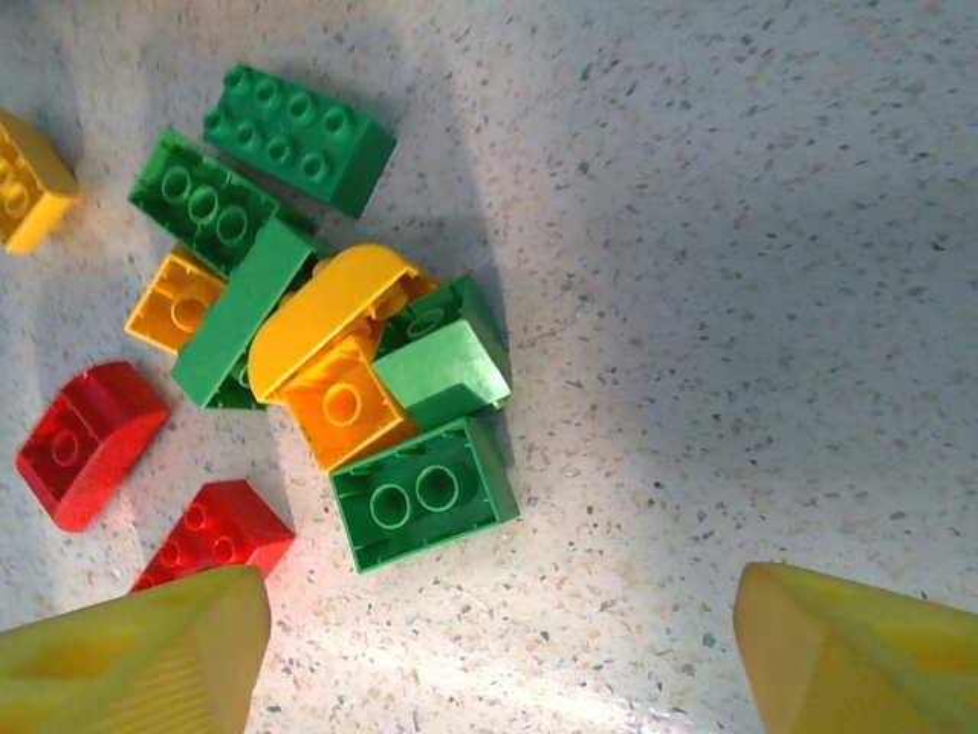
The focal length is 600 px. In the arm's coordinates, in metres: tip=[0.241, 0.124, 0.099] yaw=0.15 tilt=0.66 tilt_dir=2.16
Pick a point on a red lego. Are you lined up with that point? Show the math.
Red lego: pixel (103, 419)
Going straight down, the gripper lands at: (594, 527)
Offset right in the image: about -0.174 m
Offset up in the image: about 0.035 m
Image right, in the arm's axes = (cos(yaw), sin(yaw)) = (cos(0.15), sin(0.15)) = (0.989, 0.149)
Image up, in the arm's axes = (-sin(yaw), cos(yaw)) = (-0.149, 0.989)
Move = offset right * image right + offset up * image up = -0.174 * (0.989, 0.149) + 0.035 * (-0.149, 0.989) = (-0.177, 0.009) m
Goal = tip + move = (0.241, 0.124) + (-0.177, 0.009) = (0.064, 0.133) m
Distance to move = sqrt((-0.177)^2 + 0.009^2) = 0.177 m
Lined up (within 0.02 m)? 0.177 >= 0.02, so no
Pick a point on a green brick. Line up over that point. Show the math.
Green brick: pixel (300, 136)
Going straight down, the gripper lands at: (594, 527)
Offset right in the image: about -0.092 m
Offset up in the image: about 0.128 m
Image right, in the arm's axes = (cos(yaw), sin(yaw)) = (cos(0.15), sin(0.15)) = (0.989, 0.149)
Image up, in the arm's axes = (-sin(yaw), cos(yaw)) = (-0.149, 0.989)
Move = offset right * image right + offset up * image up = -0.092 * (0.989, 0.149) + 0.128 * (-0.149, 0.989) = (-0.110, 0.113) m
Goal = tip + move = (0.241, 0.124) + (-0.110, 0.113) = (0.131, 0.237) m
Distance to move = sqrt((-0.110)^2 + 0.113^2) = 0.158 m
Already lined up (within 0.02 m)? 0.158 >= 0.02, so no
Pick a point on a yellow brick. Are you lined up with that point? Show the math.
Yellow brick: pixel (38, 187)
Going straight down, the gripper lands at: (594, 527)
Offset right in the image: about -0.218 m
Offset up in the image: about 0.130 m
Image right, in the arm's axes = (cos(yaw), sin(yaw)) = (cos(0.15), sin(0.15)) = (0.989, 0.149)
Image up, in the arm's axes = (-sin(yaw), cos(yaw)) = (-0.149, 0.989)
Move = offset right * image right + offset up * image up = -0.218 * (0.989, 0.149) + 0.130 * (-0.149, 0.989) = (-0.235, 0.096) m
Goal = tip + move = (0.241, 0.124) + (-0.235, 0.096) = (0.006, 0.220) m
Distance to move = sqrt((-0.235)^2 + 0.096^2) = 0.254 m
Lined up (within 0.02 m)? 0.254 >= 0.02, so no
